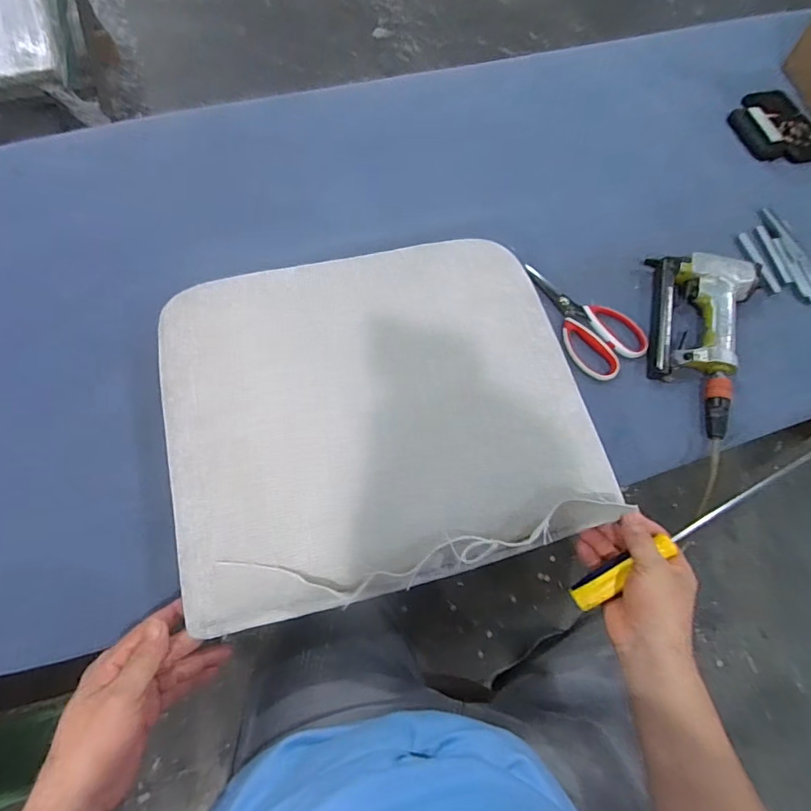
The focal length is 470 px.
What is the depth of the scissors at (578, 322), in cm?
63.0
